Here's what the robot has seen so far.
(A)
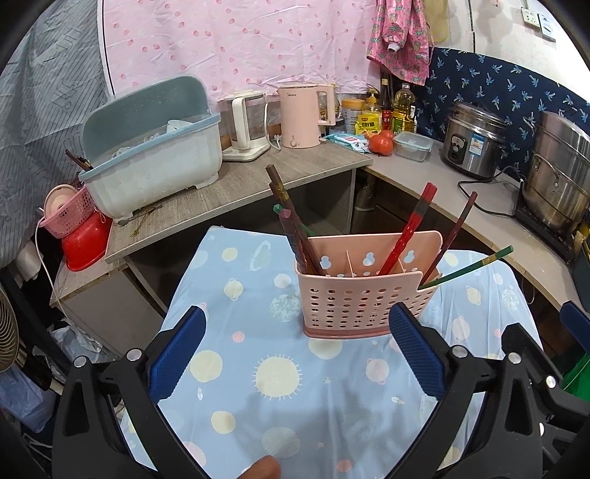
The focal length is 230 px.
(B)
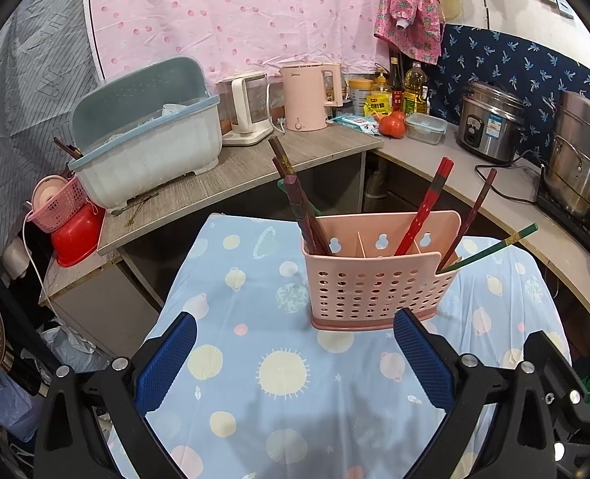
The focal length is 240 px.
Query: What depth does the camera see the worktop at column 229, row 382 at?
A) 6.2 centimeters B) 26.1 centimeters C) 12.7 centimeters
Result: B)
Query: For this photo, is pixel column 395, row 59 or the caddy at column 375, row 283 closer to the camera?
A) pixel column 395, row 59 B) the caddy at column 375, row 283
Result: B)
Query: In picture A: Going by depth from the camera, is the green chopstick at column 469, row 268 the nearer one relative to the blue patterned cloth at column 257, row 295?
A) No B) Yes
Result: B)
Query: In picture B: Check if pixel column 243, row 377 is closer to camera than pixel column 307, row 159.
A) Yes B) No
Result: A)
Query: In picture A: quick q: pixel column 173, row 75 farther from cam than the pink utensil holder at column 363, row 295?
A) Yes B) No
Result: A)
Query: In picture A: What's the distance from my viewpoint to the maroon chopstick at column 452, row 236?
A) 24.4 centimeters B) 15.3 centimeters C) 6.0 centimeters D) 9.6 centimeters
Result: A)
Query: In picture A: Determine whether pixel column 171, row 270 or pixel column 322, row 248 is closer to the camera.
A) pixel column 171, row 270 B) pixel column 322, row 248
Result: B)
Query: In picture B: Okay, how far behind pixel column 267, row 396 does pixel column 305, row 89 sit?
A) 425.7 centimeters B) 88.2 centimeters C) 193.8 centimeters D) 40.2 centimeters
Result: D)
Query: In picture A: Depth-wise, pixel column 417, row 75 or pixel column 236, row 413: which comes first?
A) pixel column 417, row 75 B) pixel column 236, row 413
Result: B)
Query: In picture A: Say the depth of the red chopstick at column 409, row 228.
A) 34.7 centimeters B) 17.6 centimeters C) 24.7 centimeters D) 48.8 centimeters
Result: C)
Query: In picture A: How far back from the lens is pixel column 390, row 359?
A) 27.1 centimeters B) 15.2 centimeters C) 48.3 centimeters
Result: A)
